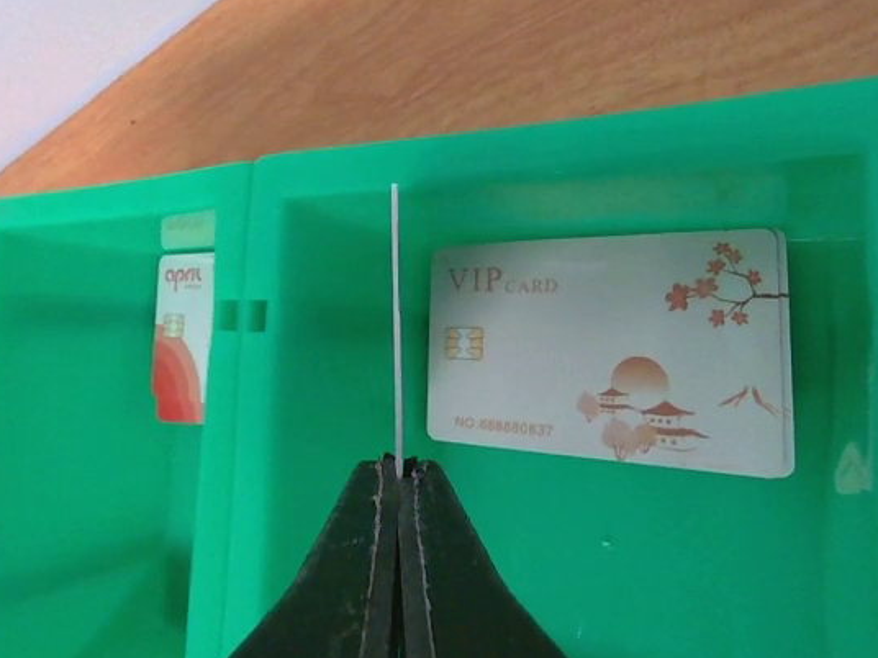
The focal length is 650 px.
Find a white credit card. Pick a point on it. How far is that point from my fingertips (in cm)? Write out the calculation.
Where the fingertips would meet: pixel (397, 495), depth ~ 9.5 cm
White credit card: pixel (629, 349), depth ~ 15.6 cm
Forward = object depth - fingertip depth = 15.6 - 9.5 = 6.1 cm
Right of the fingertips ~ 5.7 cm
Down from the fingertips ~ -1.4 cm
Distance = sqrt(forward**2 + right**2 + down**2) = sqrt(6.1**2 + 5.7**2 + (-1.4)**2) = 8.5 cm
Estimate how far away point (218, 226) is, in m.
0.15
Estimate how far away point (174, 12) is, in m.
0.28
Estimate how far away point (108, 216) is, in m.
0.17
